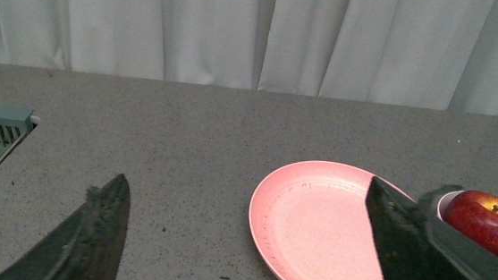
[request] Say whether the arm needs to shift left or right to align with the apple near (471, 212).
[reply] To center on the apple near (471, 212), the arm must translate right.
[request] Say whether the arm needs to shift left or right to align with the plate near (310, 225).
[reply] To center on the plate near (310, 225), the arm must translate right.
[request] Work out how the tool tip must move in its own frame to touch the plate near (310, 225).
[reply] Using the gripper's own axes, the move from the fingertips to the plate near (310, 225) is 4.5 inches right, 10.6 inches down and 9.6 inches forward.
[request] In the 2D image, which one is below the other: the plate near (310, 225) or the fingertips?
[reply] In the 2D image, the plate near (310, 225) is below the fingertips.
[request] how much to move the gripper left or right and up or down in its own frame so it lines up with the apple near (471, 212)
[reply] The sideways and vertical offset from the gripper's axis to the apple near (471, 212) is 11.2 inches right and 8.8 inches down.
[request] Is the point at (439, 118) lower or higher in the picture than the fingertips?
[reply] In the picture, the point at (439, 118) appears higher than the fingertips.
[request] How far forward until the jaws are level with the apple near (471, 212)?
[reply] Along where the gripper points, the separation between its tips and the apple near (471, 212) is 8.5 inches.
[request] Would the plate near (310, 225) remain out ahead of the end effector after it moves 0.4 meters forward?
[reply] no
